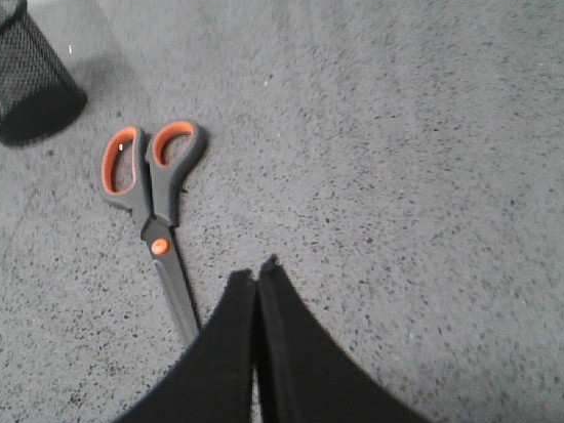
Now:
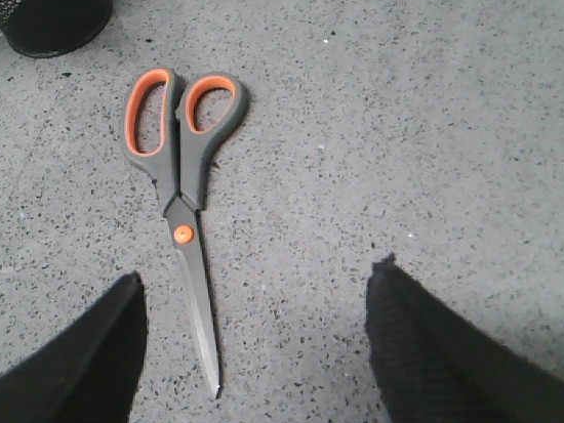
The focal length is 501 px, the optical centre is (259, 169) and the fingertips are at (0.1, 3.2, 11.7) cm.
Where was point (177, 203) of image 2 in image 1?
[153, 225]
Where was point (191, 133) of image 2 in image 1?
[159, 168]
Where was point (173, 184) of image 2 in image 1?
[147, 209]
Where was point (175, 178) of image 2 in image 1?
[149, 204]
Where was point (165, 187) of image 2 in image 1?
[140, 213]
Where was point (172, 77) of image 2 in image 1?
[139, 131]
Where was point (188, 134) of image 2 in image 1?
[156, 169]
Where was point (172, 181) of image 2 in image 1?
[146, 207]
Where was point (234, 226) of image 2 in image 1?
[205, 233]
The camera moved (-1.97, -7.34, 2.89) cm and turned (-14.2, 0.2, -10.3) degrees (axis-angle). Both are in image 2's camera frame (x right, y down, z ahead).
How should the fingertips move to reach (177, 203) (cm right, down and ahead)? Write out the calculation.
Same point in image 1: (153, 225)
Lens distortion: small
Corrected for the turn = (153, 225) rotated by (14.2, -0.2, 10.3) degrees = (153, 81)
Disparity in y = 81 - 203 = -122 px
Pixels from centre = 81 - 169 = -88 px
Depth = (focal length * move down - pixels from centre * move ahead) / disparity = (501 * (-7.34) - (-88) * 2.89) / (-122) = (-3677.34 - (-254.32)) / (-122) = -3423.02 / (-122) = 28.1 cm
Right of the camera = (x - centre x) * depth / focal length = (177 - 259) * 28.1 / 501 = -4.6 cm
Down from the camera = (y - centre y) * depth / focal length = (203 - 169) * 28.1 / 501 = 1.9 cm
From the fingertips = (right, down, depth) - fingertips = (-4.6, 1.9, 28.1) - (0.1, 3.2, 11.7) = (-4.7, -1.3, 16.4) cm
Would the fingertips close on that exact spot? no
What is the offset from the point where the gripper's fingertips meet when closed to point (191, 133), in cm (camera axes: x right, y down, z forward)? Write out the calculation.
Same point in image 1: (159, 168)
Lens distortion: small
Corrected for the turn = (159, 168) rotated by (14.2, -0.2, 10.3) degrees = (167, 23)
Disparity in y = 23 - 133 = -110 px
Pixels from centre = 23 - 169 = -146 px
Depth = (focal length * move down - pixels from centre * move ahead) / disparity = (501 * (-7.34) - (-146) * 2.89) / (-110) = (-3677.34 - (-421.94)) / (-110) = -3255.4 / (-110) = 29.6 cm
Right of the camera = (x - centre x) * depth / focal length = (191 - 259) * 29.6 / 501 = -4.0 cm
Down from the camera = (y - centre y) * depth / focal length = (133 - 169) * 29.6 / 501 = -2.1 cm
From the fingertips = (right, down, depth) - fingertips = (-4.0, -2.1, 29.6) - (0.1, 3.2, 11.7) = (-4.1, -5.3, 17.9) cm
Would the fingertips close on that exact spot? no
